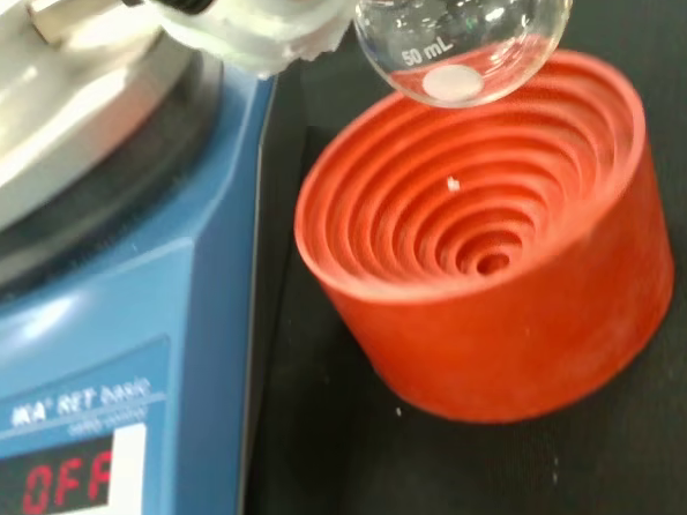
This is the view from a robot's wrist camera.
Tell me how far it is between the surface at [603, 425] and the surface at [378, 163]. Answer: 9.8 cm
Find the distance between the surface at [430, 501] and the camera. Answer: 17.7 cm
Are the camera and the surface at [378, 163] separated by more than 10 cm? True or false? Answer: True
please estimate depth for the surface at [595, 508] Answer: 16.0 cm
